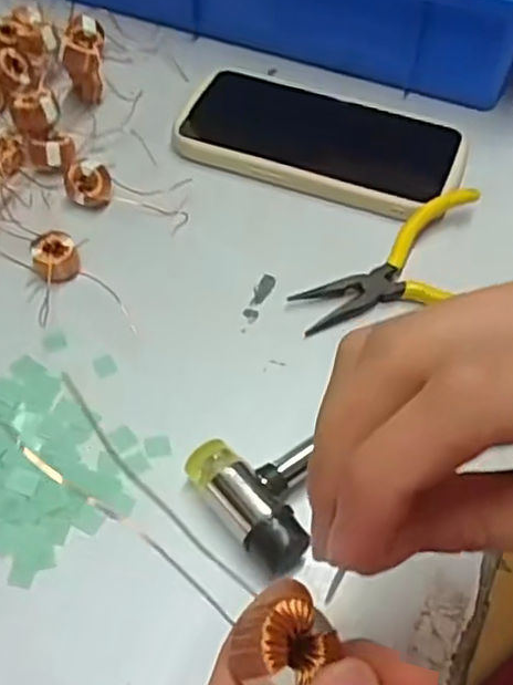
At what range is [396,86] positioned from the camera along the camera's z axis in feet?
1.61

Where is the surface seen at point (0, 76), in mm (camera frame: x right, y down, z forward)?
(-150, -152, 434)

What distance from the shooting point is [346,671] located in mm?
150

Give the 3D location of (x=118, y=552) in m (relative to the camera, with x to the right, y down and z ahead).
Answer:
(-0.058, 0.088, 0.291)

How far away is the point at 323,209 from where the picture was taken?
0.42 metres

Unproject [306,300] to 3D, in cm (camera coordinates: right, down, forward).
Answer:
(2.5, -2.0, 37.6)

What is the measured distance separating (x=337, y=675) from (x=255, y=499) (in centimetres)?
13.7

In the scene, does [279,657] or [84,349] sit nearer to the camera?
[279,657]

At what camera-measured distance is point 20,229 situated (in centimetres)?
38.3

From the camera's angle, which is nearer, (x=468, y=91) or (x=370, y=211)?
(x=370, y=211)

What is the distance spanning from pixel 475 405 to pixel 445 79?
39.7 centimetres

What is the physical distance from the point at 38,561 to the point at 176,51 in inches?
14.11

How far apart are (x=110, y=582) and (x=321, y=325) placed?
0.16 metres

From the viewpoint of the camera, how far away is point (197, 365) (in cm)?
35.5

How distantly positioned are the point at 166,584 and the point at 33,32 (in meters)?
0.34

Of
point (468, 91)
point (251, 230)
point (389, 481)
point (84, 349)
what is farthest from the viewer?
point (468, 91)

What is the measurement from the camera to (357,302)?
0.37 m

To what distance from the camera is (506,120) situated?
1.592 feet

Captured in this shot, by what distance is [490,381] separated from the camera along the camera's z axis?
0.13 meters

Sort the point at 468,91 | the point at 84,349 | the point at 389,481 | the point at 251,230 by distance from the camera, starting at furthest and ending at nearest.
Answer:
the point at 468,91
the point at 251,230
the point at 84,349
the point at 389,481

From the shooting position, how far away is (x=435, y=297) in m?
0.37

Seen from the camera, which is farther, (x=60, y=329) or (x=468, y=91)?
(x=468, y=91)

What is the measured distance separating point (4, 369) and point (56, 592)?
0.12m
